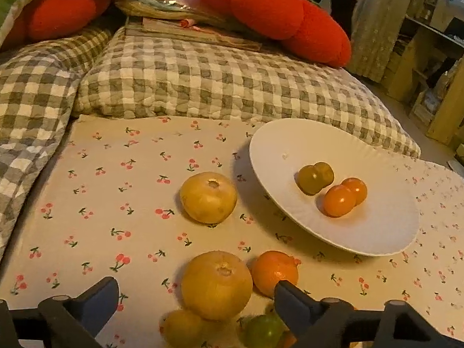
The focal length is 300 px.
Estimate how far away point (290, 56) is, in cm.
49.6
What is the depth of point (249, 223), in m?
0.289
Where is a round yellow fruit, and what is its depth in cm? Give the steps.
Position in the image: (215, 283)
Edge pixels: (183, 273), (249, 297)
Size in the image = √((249 - 183)² + (297 - 273)²) = 70 px
Real size ≈ 5.0 cm
Depth = focal length · real size / size in the image = 300 · 5.0 / 70 = 21.4 cm
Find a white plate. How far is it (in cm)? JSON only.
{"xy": [382, 226], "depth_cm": 28.1}
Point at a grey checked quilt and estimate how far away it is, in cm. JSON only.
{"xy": [143, 77], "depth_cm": 35.8}
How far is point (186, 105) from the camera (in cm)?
38.7
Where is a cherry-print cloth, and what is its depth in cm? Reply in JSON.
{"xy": [105, 213], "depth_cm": 27.1}
